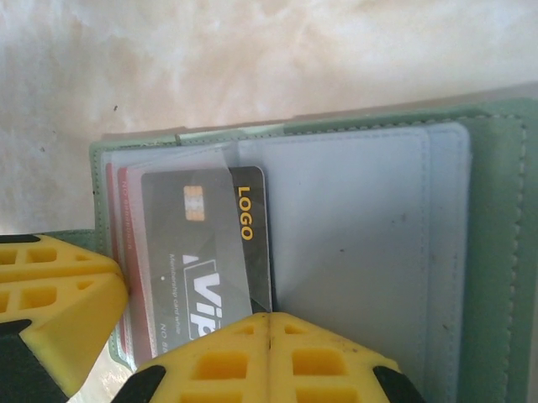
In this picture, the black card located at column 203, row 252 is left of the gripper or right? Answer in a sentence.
Measured against the claw, the black card located at column 203, row 252 lies left.
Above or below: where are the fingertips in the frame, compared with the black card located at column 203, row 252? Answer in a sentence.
In the frame, the fingertips are below the black card located at column 203, row 252.
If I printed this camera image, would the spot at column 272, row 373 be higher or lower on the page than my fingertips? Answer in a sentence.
The spot at column 272, row 373 is lower in the camera image.
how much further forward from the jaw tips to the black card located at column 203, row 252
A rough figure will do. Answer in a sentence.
The gripper's remaining advance to be level with the black card located at column 203, row 252 is 0.02 m.
